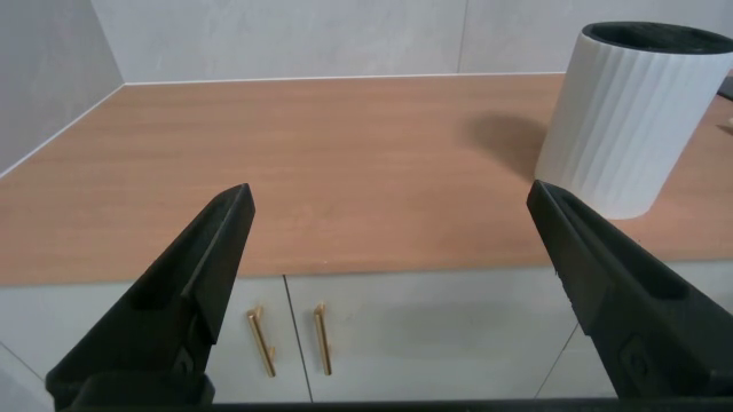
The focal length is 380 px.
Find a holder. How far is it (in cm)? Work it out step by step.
Position in the image: (636, 115)
Edge pixels: (567, 71), (689, 139)
Size in pixels = √((689 - 567)² + (139 - 71)²) = 140 px
True size ≈ 14.6 cm
Depth = focal length · true size / size in pixels = 380 · 14.6 / 140 = 39.6 cm
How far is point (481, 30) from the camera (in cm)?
82.6
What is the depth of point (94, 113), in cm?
72.3
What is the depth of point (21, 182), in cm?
52.9
